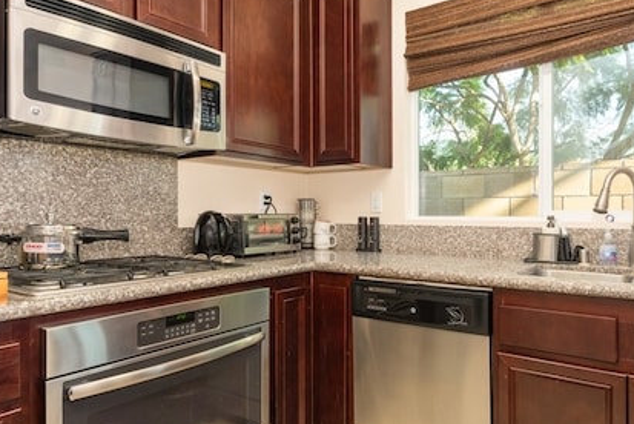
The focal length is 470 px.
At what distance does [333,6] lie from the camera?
2.43 m

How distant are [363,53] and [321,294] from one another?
1214 millimetres

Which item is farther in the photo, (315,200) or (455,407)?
(315,200)

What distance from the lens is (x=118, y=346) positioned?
1.43m

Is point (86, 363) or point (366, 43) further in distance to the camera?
point (366, 43)

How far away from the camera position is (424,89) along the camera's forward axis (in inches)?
98.1

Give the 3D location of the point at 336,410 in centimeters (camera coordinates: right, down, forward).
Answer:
(9, 86, 199)

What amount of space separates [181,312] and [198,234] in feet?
2.61

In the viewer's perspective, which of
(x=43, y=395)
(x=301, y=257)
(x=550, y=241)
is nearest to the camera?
(x=43, y=395)

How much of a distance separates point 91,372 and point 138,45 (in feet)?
3.68

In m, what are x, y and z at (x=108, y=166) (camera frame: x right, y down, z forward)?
(-0.84, -0.18, 2.09)

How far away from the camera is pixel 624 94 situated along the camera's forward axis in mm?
1880

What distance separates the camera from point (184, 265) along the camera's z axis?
189cm

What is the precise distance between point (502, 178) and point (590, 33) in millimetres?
729

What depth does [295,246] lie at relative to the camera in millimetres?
2499

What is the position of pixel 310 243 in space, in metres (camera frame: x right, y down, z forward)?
(-0.02, 0.18, 2.73)

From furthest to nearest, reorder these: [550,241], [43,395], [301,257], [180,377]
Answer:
[301,257], [550,241], [180,377], [43,395]

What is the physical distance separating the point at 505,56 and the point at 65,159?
1908 mm

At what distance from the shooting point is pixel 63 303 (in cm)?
132

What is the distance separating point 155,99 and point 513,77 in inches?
63.2

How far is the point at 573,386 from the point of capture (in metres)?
1.37

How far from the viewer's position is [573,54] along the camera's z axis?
1.91 m
